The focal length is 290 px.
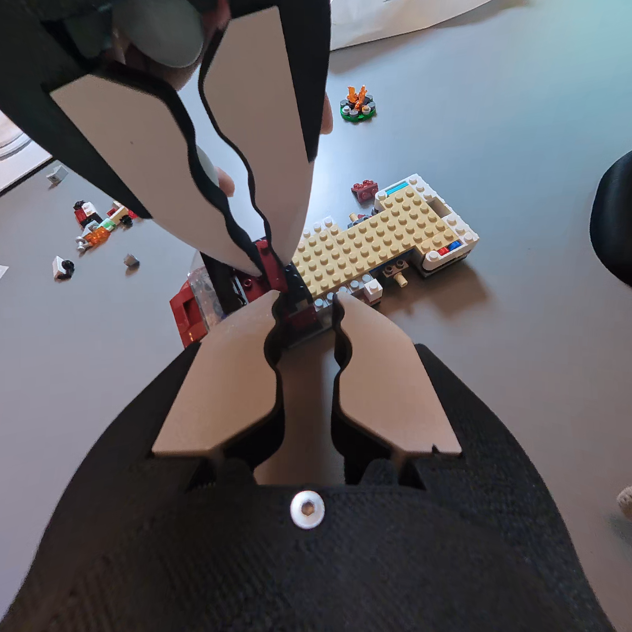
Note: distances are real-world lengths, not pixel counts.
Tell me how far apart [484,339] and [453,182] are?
127 mm

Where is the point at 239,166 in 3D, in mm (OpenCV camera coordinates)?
(-69, -135, 254)

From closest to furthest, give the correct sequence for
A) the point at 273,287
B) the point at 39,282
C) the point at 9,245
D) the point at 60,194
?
the point at 273,287, the point at 39,282, the point at 9,245, the point at 60,194

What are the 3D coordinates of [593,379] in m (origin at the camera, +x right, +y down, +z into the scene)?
(0.147, 0.033, 0.156)

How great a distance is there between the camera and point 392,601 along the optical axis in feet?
0.13

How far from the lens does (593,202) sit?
200 mm

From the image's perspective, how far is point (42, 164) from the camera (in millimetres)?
286

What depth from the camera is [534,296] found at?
17.8cm

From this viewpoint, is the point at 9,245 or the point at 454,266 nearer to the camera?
the point at 454,266

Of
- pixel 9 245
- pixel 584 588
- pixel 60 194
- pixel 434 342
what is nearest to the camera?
pixel 584 588

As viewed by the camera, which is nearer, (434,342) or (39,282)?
(434,342)

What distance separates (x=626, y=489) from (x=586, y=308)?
0.09 meters

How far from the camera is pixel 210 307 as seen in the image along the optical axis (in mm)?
148

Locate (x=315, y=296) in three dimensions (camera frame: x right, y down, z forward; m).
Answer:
(-0.001, -0.012, 0.170)

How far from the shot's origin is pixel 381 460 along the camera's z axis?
61mm

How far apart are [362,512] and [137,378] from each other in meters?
0.18

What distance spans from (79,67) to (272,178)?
0.186 feet

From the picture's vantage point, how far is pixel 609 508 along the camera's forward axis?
0.13 metres

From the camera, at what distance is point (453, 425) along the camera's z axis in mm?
70

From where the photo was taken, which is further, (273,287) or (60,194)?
(60,194)

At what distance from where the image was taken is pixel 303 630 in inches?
1.50

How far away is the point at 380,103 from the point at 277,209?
0.771ft

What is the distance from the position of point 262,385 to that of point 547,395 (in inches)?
6.26
